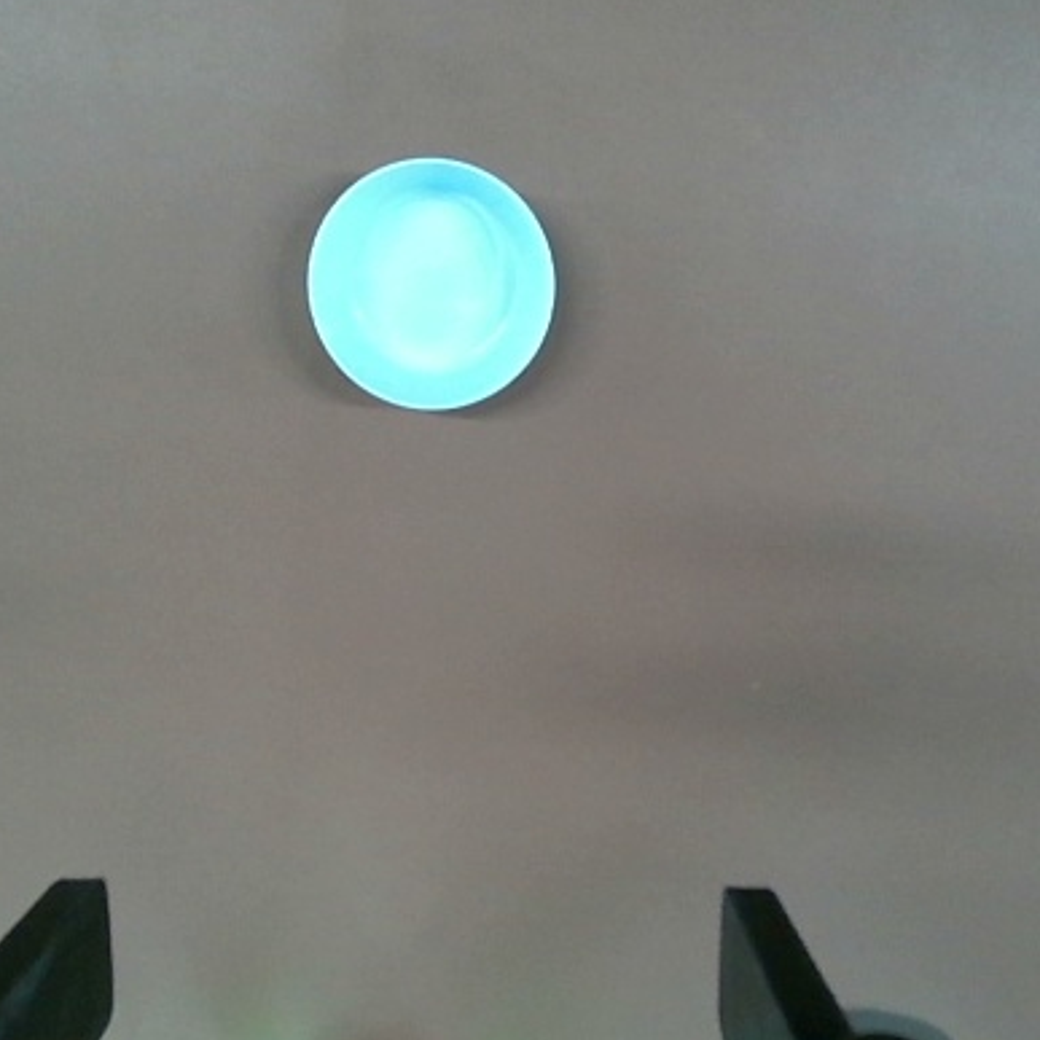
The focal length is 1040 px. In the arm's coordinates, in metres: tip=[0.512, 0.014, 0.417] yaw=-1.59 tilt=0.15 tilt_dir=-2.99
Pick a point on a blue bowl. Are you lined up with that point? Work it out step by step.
Blue bowl: at (428, 270)
Where the gripper would land: (445, 442)
Gap right in the picture ≈ -0.007 m
Gap up in the picture ≈ 0.092 m
Picture right, in the arm's axes = (cos(yaw), sin(yaw)) = (cos(-1.59), sin(-1.59)) = (-0.019, -1.000)
Picture up, in the arm's axes = (-sin(yaw), cos(yaw)) = (1.000, -0.019)
Move = gap right × picture right + gap up × picture up = -0.007 × (-0.019, -1.000) + 0.092 × (1.000, -0.019) = (0.092, 0.005) m
Goal = tip + move = (0.512, 0.014) + (0.092, 0.005) = (0.604, 0.019) m
Length of the move = √(0.092² + 0.005²) = 0.092 m
Lined up (within 0.02 m)? 0.092 ≥ 0.02, so no
